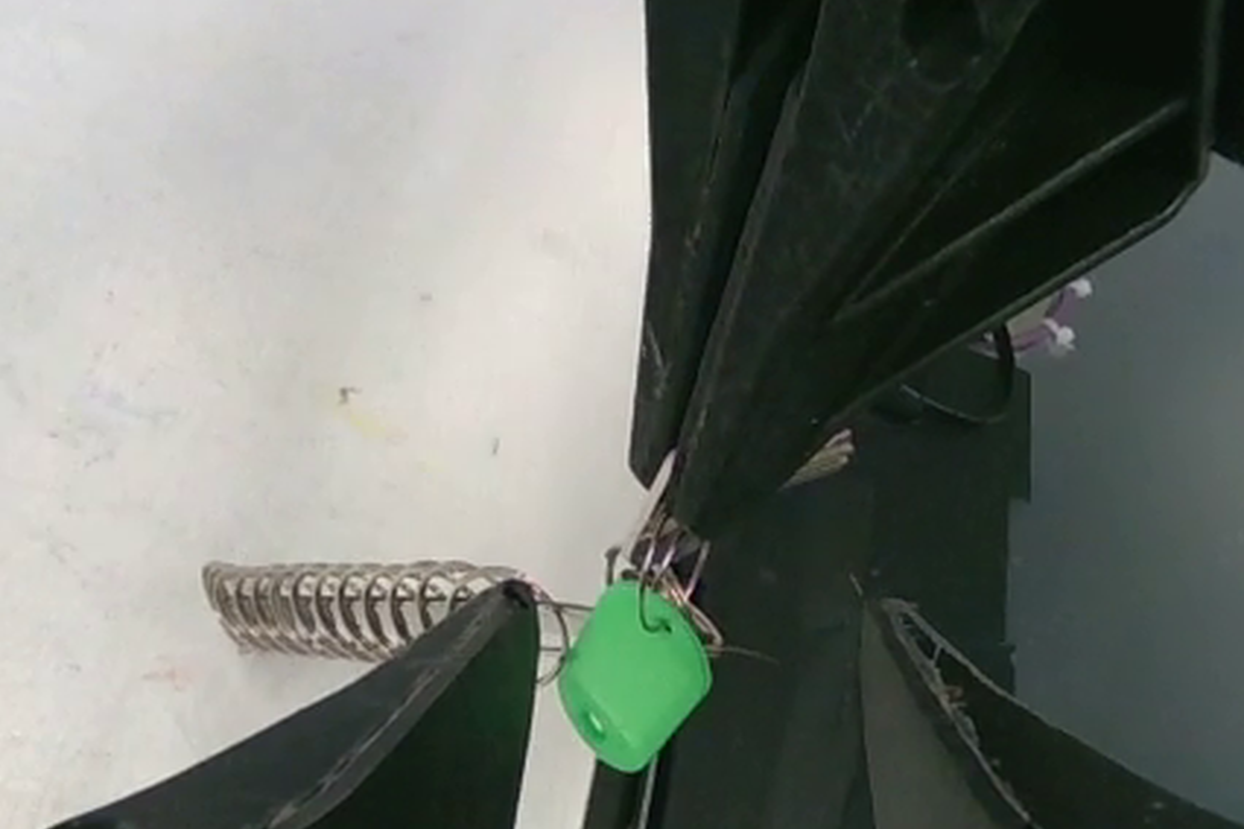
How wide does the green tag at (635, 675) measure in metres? Close to 0.020 metres.
